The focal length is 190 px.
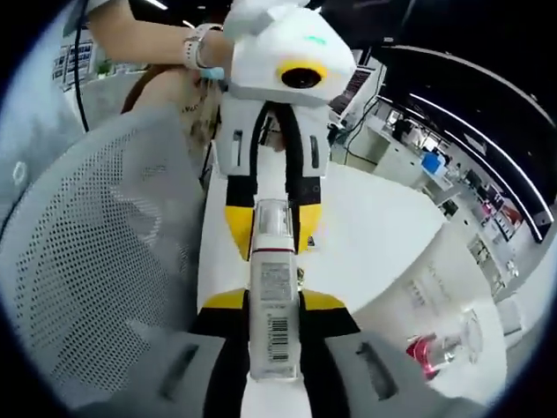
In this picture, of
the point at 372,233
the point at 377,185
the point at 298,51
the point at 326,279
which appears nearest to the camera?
the point at 298,51

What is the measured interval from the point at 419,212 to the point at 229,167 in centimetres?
75.1

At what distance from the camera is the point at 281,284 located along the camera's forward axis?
102 mm

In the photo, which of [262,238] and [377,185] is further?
[377,185]

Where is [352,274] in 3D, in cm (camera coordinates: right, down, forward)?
(12.1, 10.6, 27.1)

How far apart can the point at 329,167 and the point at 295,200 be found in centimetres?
46.7

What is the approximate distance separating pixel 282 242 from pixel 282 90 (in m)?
0.10

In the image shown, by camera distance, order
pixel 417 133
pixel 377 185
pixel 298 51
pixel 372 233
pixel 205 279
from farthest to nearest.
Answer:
1. pixel 417 133
2. pixel 377 185
3. pixel 372 233
4. pixel 205 279
5. pixel 298 51

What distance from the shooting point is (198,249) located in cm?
23.3

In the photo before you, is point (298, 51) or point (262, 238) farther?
point (262, 238)

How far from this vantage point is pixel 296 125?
137 mm

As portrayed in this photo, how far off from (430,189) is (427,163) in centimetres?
38.1

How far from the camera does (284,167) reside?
0.47 m

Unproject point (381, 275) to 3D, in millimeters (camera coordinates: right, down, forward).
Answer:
(186, 121, 285)

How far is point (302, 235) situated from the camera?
15.1 centimetres

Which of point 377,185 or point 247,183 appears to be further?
point 377,185

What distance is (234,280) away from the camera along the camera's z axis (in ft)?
0.69

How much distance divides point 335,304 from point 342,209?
348 mm

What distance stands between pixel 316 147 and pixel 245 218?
0.08 m

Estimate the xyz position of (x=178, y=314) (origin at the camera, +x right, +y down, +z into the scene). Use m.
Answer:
(-0.109, 0.115, 0.158)

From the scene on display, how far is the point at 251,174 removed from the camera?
0.432 ft

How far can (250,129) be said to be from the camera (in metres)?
0.12

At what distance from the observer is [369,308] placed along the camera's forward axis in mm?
121
